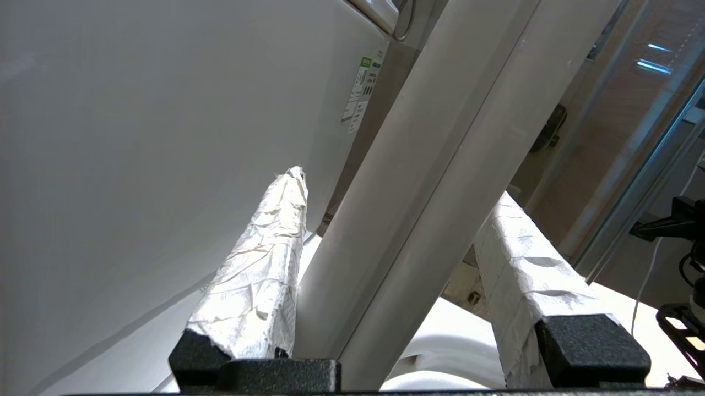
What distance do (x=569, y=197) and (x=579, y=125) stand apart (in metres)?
0.320

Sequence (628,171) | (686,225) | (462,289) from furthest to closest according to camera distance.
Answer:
(628,171) → (462,289) → (686,225)

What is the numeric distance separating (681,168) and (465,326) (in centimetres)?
94.6

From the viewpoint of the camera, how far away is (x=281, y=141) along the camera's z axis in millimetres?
239

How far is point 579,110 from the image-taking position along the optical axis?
1.310 metres

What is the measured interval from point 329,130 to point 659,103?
1.086m

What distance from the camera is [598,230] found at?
41.08 inches

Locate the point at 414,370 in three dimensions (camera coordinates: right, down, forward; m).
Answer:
(0.073, 0.207, 0.434)

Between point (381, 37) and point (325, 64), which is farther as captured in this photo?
point (381, 37)

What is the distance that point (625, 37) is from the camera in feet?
3.983

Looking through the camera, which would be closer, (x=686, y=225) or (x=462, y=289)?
(x=686, y=225)

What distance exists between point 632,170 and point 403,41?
2.424 feet

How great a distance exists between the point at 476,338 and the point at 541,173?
1168mm

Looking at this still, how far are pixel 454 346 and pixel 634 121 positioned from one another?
3.281 ft

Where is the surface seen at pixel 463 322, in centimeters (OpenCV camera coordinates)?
(13.7, 15.2, 44.9)

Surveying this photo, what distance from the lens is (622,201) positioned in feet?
3.342

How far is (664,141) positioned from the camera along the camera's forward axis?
96.1 centimetres

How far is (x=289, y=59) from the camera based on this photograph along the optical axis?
8.12 inches

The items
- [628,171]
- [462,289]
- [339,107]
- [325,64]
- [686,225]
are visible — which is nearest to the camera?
[325,64]

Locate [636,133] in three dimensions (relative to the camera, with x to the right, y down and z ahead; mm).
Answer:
(798, -190, 1007)

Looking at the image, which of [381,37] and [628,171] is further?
[628,171]

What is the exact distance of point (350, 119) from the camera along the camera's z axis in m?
0.383

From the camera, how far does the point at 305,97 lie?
0.245m
